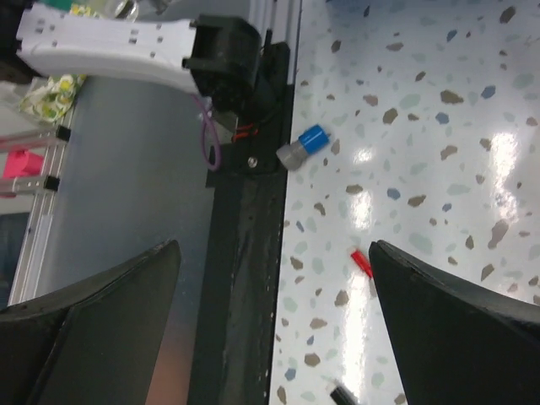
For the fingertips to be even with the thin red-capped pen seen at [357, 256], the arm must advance 11.1cm.
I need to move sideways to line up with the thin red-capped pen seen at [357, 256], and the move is 9.0cm to the right.
